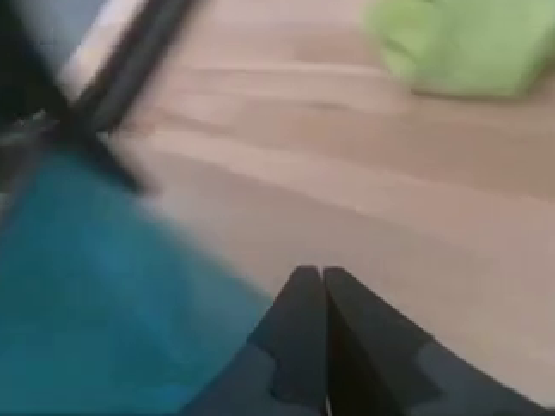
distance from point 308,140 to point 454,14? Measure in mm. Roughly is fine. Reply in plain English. That's roughly 149 mm.
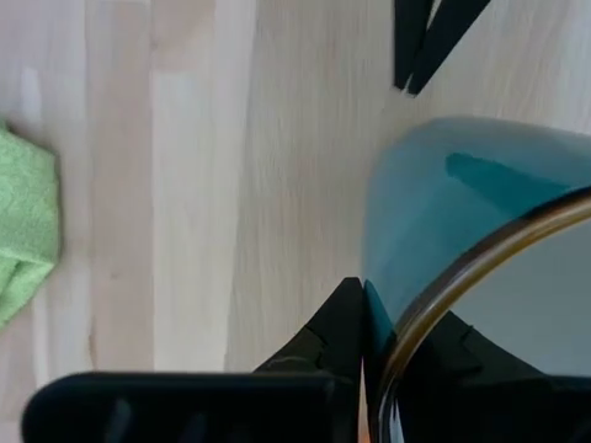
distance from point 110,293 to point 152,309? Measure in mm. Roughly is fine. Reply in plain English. That's roughly 35 mm.
